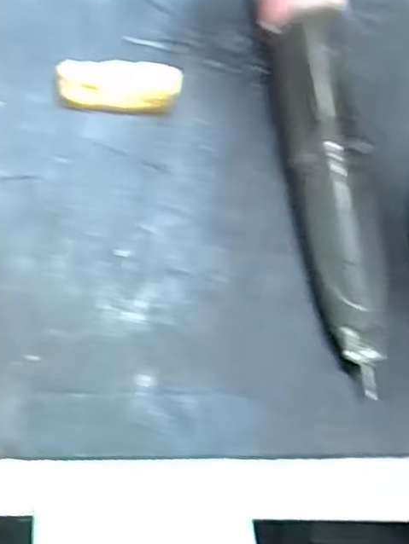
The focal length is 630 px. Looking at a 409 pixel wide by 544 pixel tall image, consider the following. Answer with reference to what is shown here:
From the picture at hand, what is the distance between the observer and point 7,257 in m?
0.23

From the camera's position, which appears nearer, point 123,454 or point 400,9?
point 123,454

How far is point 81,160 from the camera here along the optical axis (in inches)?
9.49

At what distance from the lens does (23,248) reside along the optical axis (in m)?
0.23

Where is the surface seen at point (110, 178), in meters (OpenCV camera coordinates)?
(-0.036, -0.035, 0.243)

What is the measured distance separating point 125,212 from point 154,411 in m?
0.08

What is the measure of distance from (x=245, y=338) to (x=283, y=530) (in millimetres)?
166

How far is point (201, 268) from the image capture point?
245 mm

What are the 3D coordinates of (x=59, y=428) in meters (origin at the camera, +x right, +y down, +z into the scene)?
(-0.054, 0.059, 0.226)

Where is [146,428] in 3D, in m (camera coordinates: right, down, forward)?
(-0.022, 0.060, 0.233)

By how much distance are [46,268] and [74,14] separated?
0.319 ft

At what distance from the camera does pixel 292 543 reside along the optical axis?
353 millimetres

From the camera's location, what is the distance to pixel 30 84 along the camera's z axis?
0.794ft

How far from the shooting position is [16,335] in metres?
0.22

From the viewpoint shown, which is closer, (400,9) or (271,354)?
(271,354)

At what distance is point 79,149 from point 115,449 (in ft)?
0.38

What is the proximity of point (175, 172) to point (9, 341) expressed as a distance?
0.09 m

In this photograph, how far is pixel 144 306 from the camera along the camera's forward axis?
9.39 inches

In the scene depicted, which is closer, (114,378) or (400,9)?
(114,378)

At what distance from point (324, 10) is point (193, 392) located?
0.14 m

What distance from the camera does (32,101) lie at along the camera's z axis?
9.50 inches
